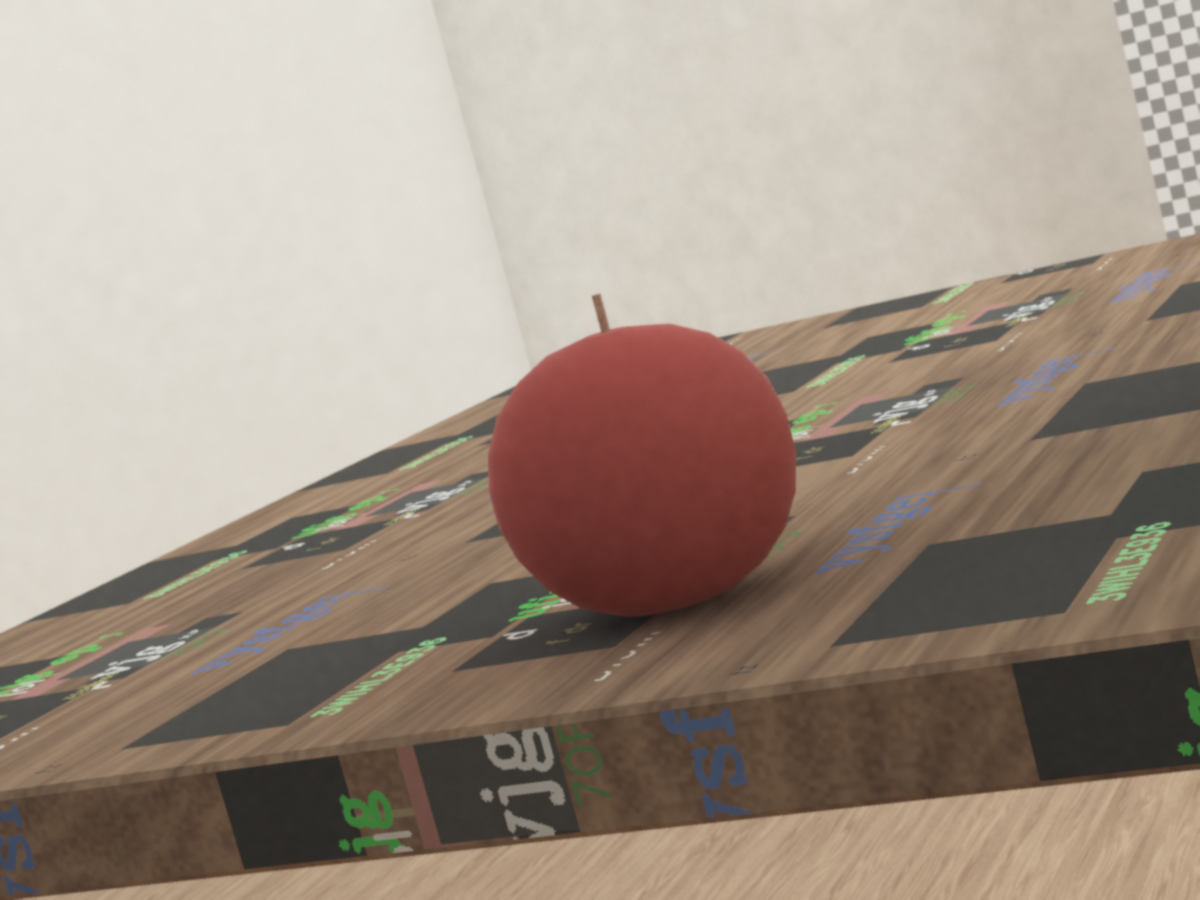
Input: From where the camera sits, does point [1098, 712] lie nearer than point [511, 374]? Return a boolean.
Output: true
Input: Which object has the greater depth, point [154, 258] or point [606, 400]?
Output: point [154, 258]
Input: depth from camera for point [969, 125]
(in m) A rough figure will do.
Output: 3.8
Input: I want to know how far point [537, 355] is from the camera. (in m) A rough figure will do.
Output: 4.5
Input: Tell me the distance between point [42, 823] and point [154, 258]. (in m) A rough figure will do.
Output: 3.4
